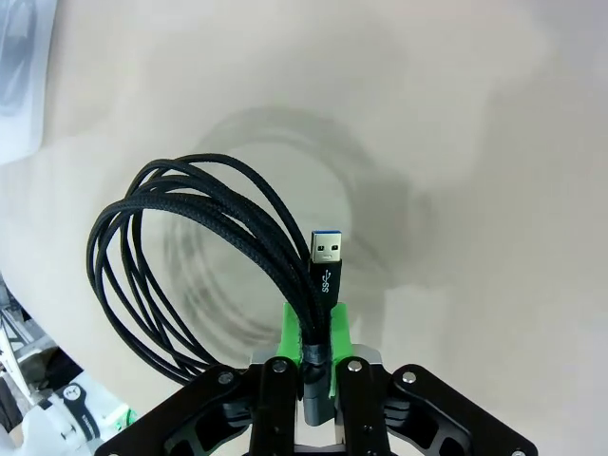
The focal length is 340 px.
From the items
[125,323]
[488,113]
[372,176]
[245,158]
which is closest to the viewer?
[488,113]

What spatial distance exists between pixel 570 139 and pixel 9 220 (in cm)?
64.0

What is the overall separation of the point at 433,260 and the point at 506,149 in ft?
0.209

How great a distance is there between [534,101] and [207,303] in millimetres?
228

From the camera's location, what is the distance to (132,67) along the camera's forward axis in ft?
0.680

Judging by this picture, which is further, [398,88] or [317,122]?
[317,122]

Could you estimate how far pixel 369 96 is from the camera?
0.152 m

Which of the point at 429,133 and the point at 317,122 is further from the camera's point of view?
the point at 317,122

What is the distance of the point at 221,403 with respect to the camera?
3.54 inches

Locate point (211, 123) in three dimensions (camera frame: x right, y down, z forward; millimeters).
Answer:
(-56, -66, 191)

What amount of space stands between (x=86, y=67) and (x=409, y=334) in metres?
0.321

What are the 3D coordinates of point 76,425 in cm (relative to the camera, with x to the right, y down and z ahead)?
(-42.9, 35.6, 46.8)

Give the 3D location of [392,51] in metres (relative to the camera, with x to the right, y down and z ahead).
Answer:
(0.041, -0.085, 0.141)

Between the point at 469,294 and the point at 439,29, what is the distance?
0.419 ft

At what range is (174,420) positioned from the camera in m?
0.078

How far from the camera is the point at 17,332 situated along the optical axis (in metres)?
1.343

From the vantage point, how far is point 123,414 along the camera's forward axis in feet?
1.812

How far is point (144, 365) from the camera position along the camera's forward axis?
292mm

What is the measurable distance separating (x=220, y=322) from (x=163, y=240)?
0.071 metres

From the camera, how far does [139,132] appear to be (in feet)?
0.715

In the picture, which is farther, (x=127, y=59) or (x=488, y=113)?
(x=127, y=59)

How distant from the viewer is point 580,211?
0.123 m

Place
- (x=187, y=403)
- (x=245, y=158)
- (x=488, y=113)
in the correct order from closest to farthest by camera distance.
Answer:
(x=187, y=403)
(x=488, y=113)
(x=245, y=158)
